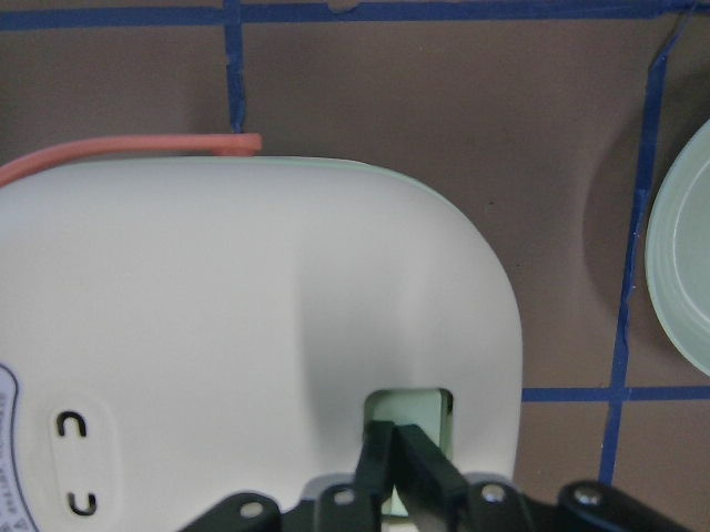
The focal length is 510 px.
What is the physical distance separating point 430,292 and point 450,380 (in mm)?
29

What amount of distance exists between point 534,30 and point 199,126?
20.3 cm

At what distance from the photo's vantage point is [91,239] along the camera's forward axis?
14.8 centimetres

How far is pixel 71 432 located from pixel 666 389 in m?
0.353

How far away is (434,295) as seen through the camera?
0.154 meters

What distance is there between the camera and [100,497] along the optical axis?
163 millimetres

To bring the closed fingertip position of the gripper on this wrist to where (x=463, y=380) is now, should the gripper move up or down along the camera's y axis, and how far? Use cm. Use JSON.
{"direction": "up", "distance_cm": 2.3}

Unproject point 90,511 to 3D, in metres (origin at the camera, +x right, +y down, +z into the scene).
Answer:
(-0.088, 0.081, 0.165)

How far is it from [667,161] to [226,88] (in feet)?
0.879

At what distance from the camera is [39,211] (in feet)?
0.491

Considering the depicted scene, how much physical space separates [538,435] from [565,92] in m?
0.226

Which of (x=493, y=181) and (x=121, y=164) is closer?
(x=121, y=164)

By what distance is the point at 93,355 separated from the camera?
15.2 cm

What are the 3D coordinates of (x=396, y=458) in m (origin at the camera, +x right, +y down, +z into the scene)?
(0.010, 0.056, 0.146)

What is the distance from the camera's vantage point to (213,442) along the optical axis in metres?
0.158

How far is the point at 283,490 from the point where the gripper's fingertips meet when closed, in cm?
3.8

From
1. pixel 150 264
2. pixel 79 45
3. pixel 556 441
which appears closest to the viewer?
pixel 150 264

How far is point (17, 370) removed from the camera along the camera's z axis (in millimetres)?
153

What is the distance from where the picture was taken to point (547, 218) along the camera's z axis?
31.9 cm

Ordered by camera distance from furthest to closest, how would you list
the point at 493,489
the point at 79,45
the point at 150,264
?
the point at 79,45 > the point at 150,264 > the point at 493,489

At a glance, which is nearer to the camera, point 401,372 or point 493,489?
point 493,489

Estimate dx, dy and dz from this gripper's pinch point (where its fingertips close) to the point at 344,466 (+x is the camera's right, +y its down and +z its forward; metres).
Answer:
(-0.016, 0.004, 0.001)

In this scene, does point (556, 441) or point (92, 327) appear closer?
point (92, 327)

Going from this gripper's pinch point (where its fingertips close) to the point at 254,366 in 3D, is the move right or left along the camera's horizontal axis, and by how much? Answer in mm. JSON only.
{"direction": "left", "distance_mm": 43}

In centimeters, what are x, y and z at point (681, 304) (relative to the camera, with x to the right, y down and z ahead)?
(19.7, 2.6, 31.5)

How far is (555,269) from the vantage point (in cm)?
32.7
